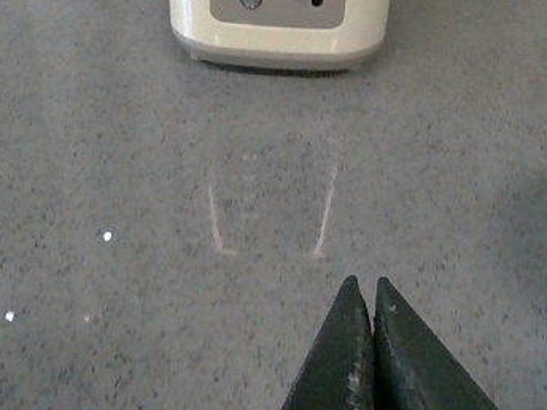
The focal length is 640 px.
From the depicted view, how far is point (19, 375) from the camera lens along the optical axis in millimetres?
270

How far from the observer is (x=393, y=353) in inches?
3.19

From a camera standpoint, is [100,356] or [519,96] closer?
[100,356]

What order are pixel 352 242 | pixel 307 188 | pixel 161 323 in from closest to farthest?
pixel 161 323, pixel 352 242, pixel 307 188

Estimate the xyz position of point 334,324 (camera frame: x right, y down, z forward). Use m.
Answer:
(0.008, 0.016, 0.086)

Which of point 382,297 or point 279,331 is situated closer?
point 382,297

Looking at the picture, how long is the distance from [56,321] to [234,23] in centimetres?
22.6

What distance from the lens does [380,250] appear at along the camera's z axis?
1.090 ft

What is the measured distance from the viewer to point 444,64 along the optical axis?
0.495 m

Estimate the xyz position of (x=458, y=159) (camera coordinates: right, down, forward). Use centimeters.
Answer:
(11.7, -2.9, 39.7)

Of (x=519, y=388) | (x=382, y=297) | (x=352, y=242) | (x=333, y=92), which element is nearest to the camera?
(x=382, y=297)

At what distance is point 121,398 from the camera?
262 mm

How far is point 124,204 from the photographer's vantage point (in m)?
0.358

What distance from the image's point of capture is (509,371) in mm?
274

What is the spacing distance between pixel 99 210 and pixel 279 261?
106mm

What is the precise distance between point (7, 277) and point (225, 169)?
0.135m

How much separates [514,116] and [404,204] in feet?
0.450

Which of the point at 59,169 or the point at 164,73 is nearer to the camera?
the point at 59,169

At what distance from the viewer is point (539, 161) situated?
397mm

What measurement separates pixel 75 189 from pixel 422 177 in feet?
0.670

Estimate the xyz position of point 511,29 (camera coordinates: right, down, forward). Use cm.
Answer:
(21.5, -15.9, 55.5)

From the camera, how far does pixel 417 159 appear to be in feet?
1.299

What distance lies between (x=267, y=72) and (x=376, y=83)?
3.18 inches
